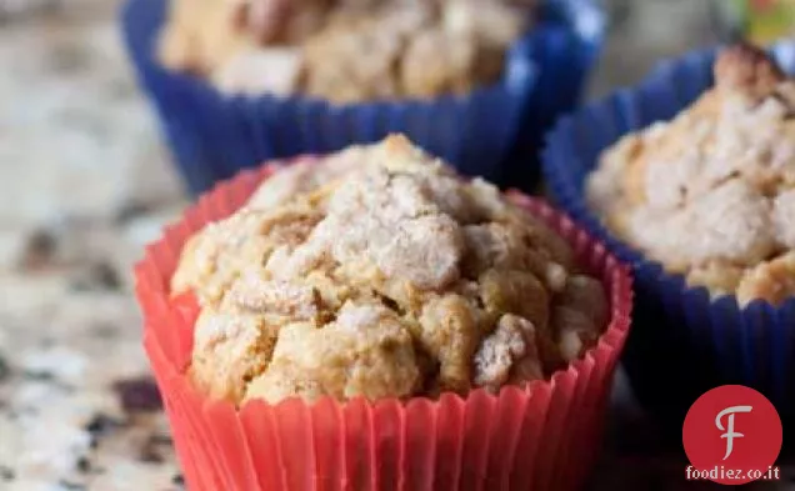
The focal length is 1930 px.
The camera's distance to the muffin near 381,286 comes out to 26.9 centimetres.
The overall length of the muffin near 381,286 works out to 6.0 centimetres.
